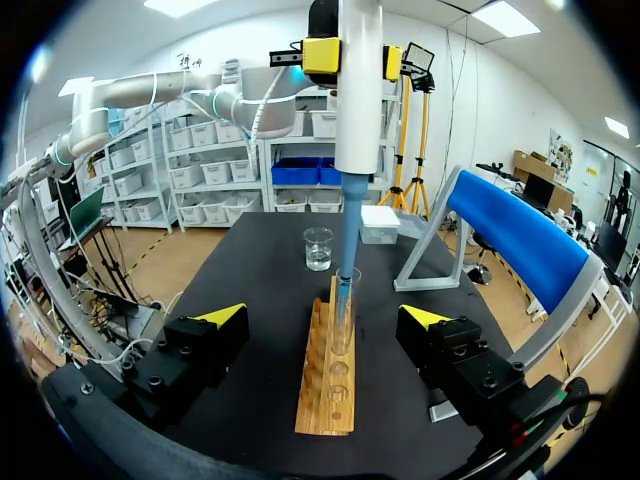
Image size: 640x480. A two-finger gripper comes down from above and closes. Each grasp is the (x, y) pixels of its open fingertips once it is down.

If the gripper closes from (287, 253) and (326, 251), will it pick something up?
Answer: No

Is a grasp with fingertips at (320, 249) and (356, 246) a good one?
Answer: No

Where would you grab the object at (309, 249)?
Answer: [[300, 253], [337, 250]]

